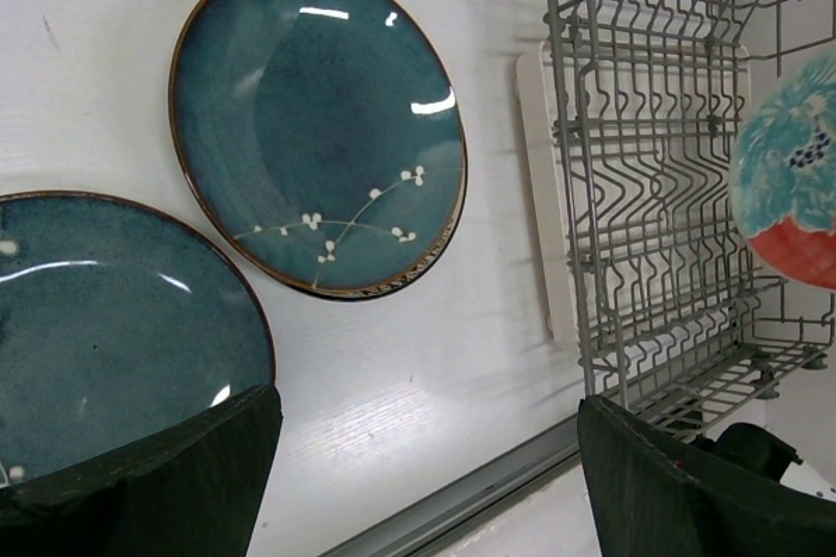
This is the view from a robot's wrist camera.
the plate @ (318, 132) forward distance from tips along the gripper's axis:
27.2 cm
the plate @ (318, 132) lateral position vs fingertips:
left: 8.7 cm
